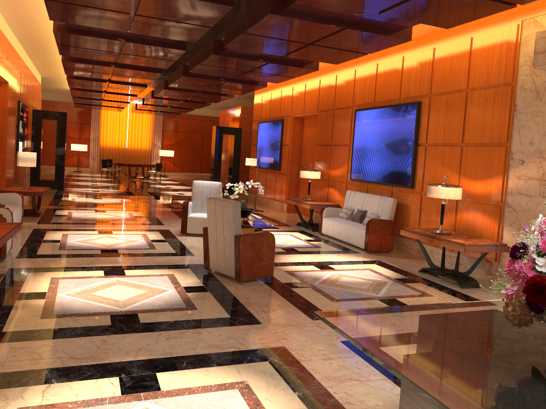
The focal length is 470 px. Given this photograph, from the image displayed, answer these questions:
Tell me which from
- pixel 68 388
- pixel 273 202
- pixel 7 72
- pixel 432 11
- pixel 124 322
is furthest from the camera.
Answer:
pixel 273 202

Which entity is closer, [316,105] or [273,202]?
[316,105]

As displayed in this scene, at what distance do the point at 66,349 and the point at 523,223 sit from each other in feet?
17.6

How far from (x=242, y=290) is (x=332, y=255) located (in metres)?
2.65

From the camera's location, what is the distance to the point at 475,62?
22.3ft

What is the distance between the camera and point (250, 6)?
8447 millimetres

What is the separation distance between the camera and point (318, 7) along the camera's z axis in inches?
230

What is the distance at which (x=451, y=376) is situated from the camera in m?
1.69

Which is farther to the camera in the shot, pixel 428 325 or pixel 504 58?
pixel 504 58

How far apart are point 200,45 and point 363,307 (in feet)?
29.0

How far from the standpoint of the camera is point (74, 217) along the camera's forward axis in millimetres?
9701

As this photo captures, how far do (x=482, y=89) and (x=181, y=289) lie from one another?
4.92 m

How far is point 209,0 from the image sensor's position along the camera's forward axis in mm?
5632

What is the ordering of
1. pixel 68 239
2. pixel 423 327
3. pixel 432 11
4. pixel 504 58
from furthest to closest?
pixel 68 239 → pixel 504 58 → pixel 432 11 → pixel 423 327

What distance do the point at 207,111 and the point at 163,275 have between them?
2376 centimetres

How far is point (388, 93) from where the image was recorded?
28.6 feet

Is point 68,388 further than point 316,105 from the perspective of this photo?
No

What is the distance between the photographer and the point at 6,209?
6.23 m

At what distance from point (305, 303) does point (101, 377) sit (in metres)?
2.36

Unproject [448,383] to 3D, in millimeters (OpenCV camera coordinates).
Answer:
(607, 687, 1637)

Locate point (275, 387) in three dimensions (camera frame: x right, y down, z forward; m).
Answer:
(0.02, 1.31, 3.07)

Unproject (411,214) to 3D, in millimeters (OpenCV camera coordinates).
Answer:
(2334, 485, 7971)

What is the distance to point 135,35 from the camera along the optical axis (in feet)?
26.0
